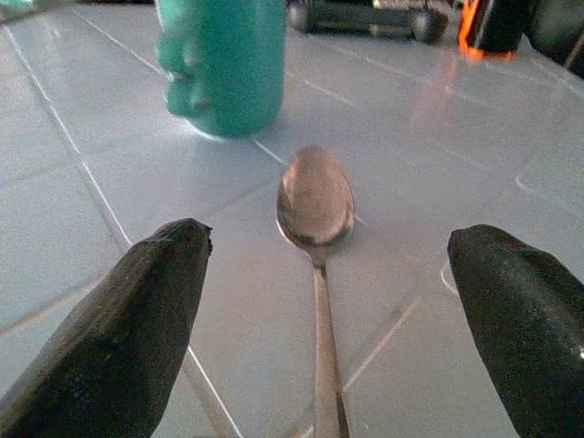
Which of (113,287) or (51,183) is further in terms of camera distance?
(51,183)

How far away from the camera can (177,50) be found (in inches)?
8.41

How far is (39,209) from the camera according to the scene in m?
0.196

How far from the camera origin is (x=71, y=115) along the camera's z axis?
28.6 centimetres

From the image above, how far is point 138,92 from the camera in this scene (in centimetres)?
32.6

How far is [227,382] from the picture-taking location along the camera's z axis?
0.419 ft

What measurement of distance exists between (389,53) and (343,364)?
0.424 metres

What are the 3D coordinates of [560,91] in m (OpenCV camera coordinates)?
(0.280, -0.125, 0.383)

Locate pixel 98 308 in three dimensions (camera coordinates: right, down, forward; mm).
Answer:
(-33, 16, 61)

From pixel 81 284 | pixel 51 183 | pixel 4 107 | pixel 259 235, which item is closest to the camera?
pixel 81 284

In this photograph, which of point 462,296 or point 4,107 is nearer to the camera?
point 462,296

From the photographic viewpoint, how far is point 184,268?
82mm

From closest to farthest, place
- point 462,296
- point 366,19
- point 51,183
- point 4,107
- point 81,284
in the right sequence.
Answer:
point 462,296 < point 81,284 < point 51,183 < point 4,107 < point 366,19

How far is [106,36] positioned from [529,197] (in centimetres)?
51.8

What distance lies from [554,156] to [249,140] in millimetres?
223

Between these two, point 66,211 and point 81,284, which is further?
point 66,211

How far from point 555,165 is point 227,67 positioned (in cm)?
23.5

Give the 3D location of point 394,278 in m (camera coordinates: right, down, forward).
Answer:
(0.047, 0.031, 0.169)

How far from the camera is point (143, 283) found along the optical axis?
0.066 metres

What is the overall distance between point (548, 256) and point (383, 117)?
249mm

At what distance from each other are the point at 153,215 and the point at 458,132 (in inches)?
9.34

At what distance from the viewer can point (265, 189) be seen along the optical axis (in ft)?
0.719

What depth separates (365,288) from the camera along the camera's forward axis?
0.163 meters
